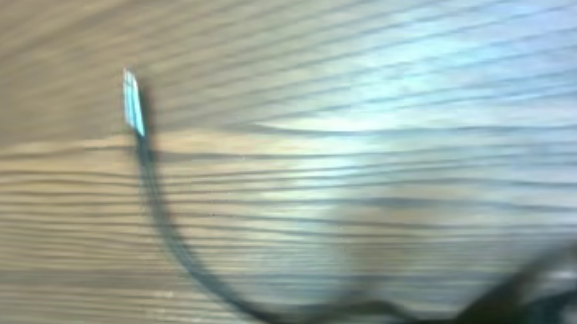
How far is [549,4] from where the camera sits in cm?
23.9

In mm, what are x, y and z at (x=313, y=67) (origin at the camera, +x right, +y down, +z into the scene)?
(10, -43, 259)

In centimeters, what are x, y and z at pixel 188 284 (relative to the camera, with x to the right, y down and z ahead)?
(-5.1, 6.3, 27.0)

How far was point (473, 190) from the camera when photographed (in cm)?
24.4

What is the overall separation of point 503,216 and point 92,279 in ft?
0.669

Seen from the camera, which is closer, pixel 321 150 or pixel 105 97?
pixel 321 150

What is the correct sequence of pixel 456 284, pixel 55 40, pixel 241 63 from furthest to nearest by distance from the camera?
pixel 55 40, pixel 241 63, pixel 456 284

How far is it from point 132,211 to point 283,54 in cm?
11.2

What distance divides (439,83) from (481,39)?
2.3cm

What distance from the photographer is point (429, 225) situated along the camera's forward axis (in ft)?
0.810

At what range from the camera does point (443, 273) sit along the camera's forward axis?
24.5 centimetres

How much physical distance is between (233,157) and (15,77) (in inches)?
5.63

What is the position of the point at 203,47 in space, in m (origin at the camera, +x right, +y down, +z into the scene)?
(-0.043, -0.057, 0.271)

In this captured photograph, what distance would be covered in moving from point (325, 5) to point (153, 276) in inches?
6.22

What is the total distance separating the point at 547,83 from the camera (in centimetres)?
23.9

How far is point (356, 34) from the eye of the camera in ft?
0.837

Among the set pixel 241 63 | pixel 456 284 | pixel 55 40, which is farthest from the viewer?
pixel 55 40

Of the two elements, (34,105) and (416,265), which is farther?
(34,105)

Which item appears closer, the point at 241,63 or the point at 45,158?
the point at 241,63

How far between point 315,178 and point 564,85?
104mm

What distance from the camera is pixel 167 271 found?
0.897 feet

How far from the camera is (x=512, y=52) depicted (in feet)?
0.793

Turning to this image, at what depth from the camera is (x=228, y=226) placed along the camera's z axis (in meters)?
0.267
